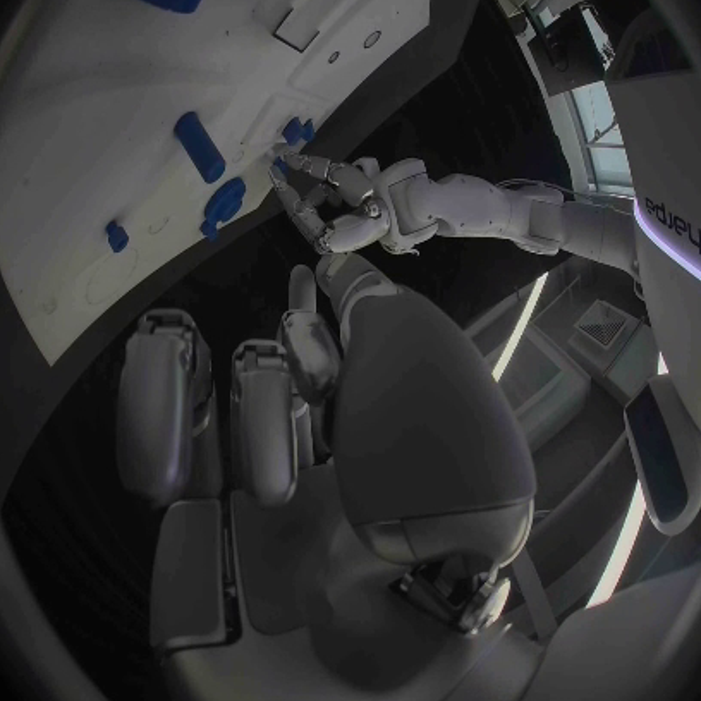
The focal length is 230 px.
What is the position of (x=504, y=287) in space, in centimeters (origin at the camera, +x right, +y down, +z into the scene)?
(102.4, -31.6, 131.8)

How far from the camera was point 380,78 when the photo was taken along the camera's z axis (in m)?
0.271

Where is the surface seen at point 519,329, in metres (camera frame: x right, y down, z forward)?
(1.663, -0.138, 1.922)

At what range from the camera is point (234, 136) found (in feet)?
0.538

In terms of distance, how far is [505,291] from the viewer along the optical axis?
1.323m

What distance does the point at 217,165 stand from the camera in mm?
104

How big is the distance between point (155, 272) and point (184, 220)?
93mm

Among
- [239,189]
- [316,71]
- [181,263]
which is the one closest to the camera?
[316,71]

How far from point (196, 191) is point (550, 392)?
2755 mm

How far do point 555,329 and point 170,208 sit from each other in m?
3.081

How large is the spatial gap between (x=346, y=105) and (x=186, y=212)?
284mm

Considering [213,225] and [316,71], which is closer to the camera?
[316,71]

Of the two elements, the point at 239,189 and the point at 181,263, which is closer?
the point at 239,189

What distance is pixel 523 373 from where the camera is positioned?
213.9 cm

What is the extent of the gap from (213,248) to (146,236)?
258 mm

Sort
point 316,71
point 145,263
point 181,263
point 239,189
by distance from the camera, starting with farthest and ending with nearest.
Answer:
point 181,263
point 239,189
point 145,263
point 316,71

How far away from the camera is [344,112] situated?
31.4cm

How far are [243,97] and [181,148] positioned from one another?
64 millimetres

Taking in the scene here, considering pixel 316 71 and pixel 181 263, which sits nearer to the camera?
pixel 316 71

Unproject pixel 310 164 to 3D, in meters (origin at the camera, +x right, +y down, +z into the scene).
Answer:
(-0.051, -0.187, 0.251)

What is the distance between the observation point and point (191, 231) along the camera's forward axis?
0.242 metres

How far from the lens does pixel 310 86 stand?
168mm

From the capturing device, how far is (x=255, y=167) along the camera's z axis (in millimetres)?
251
